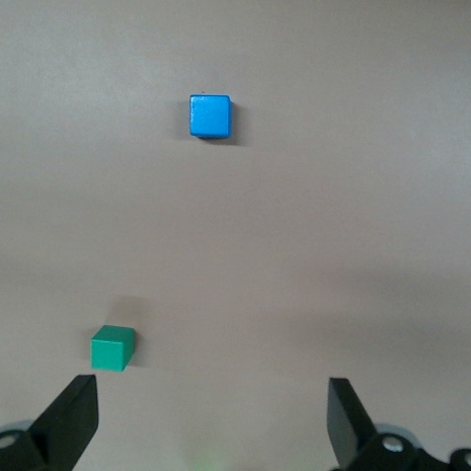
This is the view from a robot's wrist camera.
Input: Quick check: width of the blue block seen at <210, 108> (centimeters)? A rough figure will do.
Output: 5
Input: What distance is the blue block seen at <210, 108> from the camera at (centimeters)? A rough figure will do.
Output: 49
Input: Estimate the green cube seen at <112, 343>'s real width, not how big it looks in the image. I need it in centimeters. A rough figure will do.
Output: 6
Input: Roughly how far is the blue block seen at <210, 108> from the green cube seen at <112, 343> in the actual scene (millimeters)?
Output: 359
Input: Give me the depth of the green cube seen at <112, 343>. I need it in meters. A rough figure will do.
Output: 0.57
